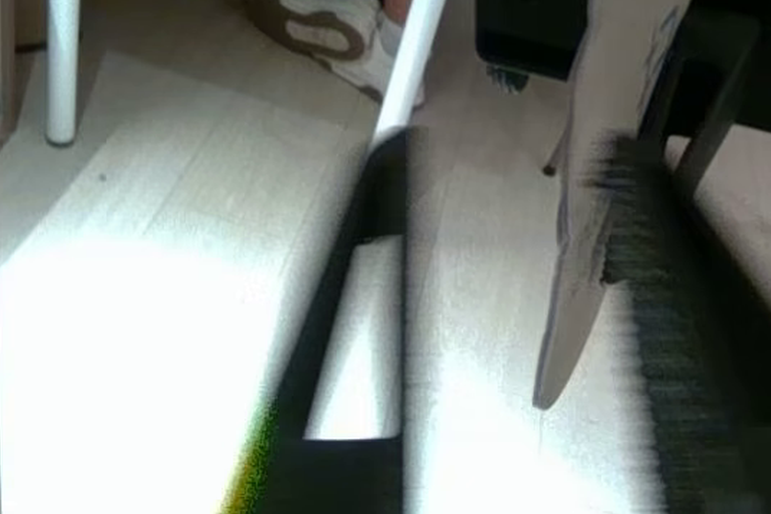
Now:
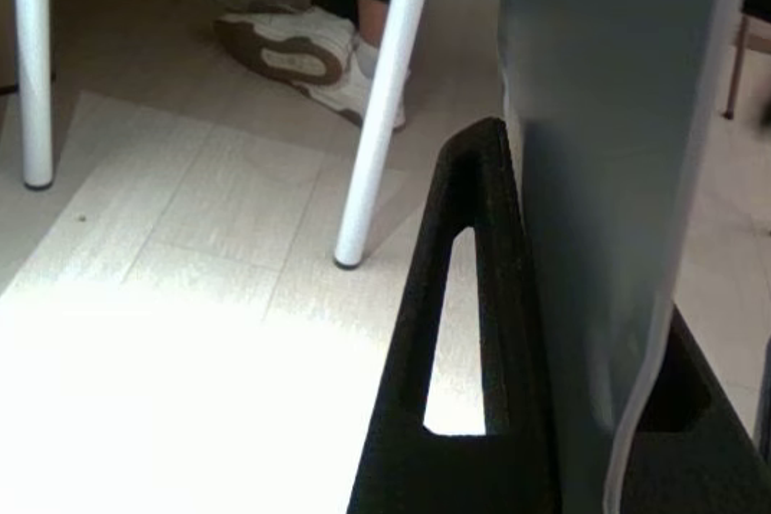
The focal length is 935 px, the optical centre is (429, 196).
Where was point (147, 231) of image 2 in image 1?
[165, 193]
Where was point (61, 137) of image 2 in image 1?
[85, 95]
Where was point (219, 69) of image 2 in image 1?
[243, 38]
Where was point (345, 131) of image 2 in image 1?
[364, 107]
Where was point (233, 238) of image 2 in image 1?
[249, 205]
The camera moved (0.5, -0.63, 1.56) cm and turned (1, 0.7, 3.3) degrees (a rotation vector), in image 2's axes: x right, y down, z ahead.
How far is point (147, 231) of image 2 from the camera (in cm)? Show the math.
Match in image 1: (165, 193)
Lens distortion: small
Without the rotation = (165, 193) rotated by (-1, -0.7, -3.3) degrees = (153, 225)
Disparity in x = 153 - 147 = 6 px, too small to triangulate
Depth by eye ≈ 133.7 cm
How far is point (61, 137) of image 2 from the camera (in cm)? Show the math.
Match in image 1: (85, 95)
Lens distortion: small
Without the rotation = (85, 95) rotated by (-1, -0.7, -3.3) degrees = (68, 131)
Disparity in x = 68 - 61 = 7 px, too small to triangulate
Depth by eye ≈ 143.3 cm
